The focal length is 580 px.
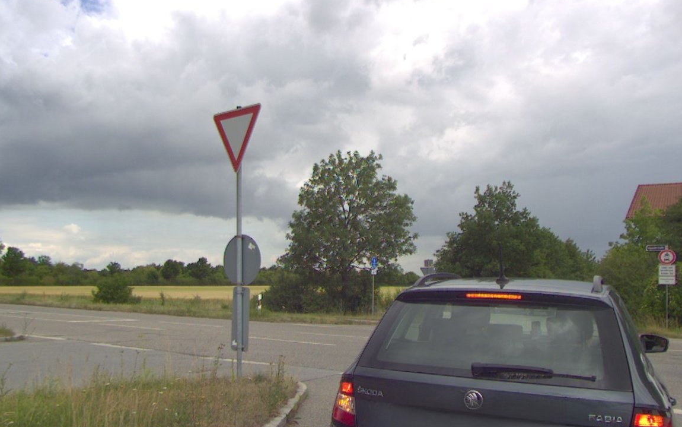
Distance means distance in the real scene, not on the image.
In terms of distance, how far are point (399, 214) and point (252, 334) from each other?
1875 centimetres

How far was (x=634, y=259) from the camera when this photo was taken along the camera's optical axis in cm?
3041

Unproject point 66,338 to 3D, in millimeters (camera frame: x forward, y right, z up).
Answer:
(11802, -5775, -2513)

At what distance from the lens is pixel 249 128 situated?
6845 mm

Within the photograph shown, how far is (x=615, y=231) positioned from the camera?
37223 millimetres

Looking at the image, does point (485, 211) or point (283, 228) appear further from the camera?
point (485, 211)

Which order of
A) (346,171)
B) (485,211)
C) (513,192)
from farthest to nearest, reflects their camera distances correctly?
1. (513,192)
2. (485,211)
3. (346,171)

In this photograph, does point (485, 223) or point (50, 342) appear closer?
point (50, 342)

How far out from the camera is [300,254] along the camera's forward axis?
34015 mm

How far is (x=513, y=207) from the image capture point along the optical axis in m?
44.0

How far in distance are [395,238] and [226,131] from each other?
962 inches

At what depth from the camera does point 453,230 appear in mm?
45112

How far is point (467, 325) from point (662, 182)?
51.5 metres

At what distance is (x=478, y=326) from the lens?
4.32 m

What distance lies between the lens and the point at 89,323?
1612 centimetres

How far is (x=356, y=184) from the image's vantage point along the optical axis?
30451 millimetres

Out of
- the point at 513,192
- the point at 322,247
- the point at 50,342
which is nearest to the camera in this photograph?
the point at 50,342

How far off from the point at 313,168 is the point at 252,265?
2643cm

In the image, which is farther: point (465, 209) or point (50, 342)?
point (465, 209)

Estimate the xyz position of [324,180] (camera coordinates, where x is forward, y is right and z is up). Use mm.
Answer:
(30793, -871, 1638)

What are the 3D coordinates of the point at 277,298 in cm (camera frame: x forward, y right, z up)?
(3238, -356, -455)

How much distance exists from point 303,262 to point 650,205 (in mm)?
20617

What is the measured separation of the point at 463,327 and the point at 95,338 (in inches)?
396
